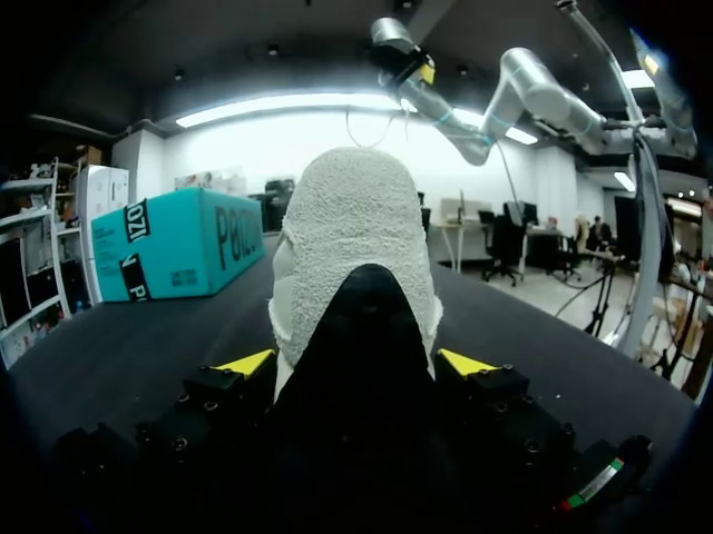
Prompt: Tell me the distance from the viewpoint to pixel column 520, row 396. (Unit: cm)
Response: roughly 5.9 cm

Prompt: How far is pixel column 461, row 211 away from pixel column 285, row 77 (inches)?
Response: roughly 124.4 in

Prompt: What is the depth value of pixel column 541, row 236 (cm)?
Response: roughly 323.6 cm

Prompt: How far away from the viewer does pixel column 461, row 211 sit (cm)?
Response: roughly 313.1 cm

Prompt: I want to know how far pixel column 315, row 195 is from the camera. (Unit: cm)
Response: roughly 11.2 cm

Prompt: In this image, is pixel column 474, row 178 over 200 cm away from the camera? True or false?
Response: true

